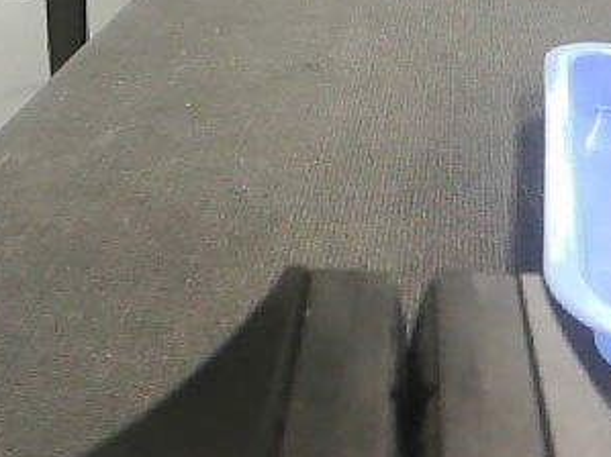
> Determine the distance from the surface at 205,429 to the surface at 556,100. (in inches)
about 16.6 inches
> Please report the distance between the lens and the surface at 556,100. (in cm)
about 47.6 centimeters
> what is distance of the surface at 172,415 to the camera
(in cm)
about 8.6 centimeters
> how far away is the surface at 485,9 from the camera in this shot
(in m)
about 0.643 meters
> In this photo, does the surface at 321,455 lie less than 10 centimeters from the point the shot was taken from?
yep
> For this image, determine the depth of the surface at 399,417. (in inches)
about 3.5 inches
